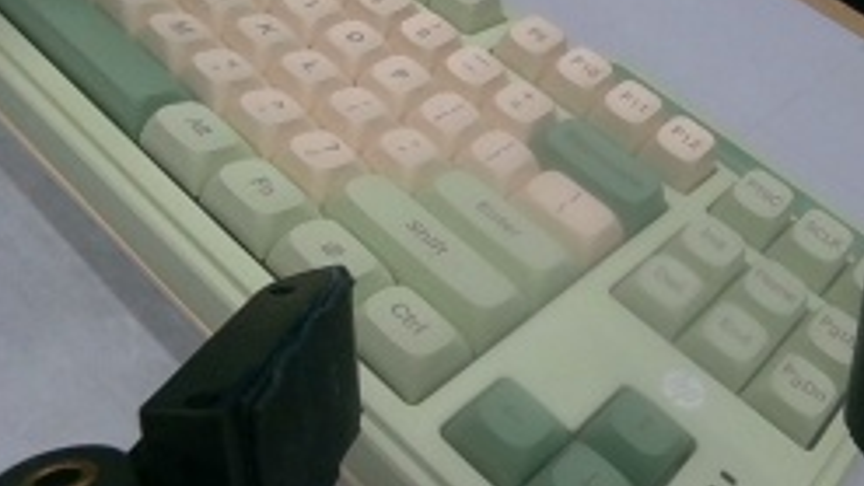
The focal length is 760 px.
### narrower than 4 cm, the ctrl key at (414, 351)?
Yes

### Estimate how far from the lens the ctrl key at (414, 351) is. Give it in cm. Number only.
15.0

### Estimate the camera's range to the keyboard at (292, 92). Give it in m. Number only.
0.196

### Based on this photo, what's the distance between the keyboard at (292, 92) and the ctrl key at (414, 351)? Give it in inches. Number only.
3.5

